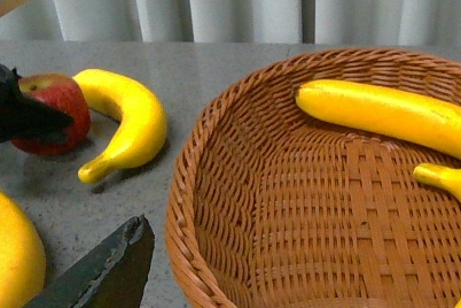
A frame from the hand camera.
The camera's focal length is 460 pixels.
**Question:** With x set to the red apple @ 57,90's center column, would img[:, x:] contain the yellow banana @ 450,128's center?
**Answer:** Yes.

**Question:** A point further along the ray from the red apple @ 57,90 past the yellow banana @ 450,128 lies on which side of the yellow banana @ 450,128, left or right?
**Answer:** Right.

